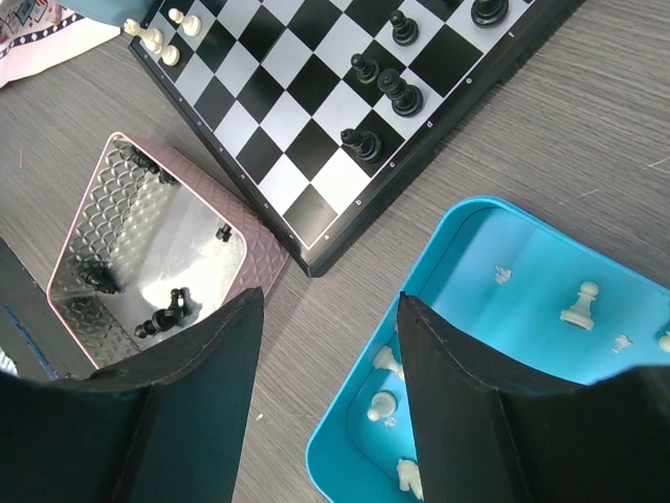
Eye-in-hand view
Quick one: the off-white pawn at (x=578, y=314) relative to the gripper fingertips, in millimeters, axes x right, y down, z forward?
=> 128, 15, 60
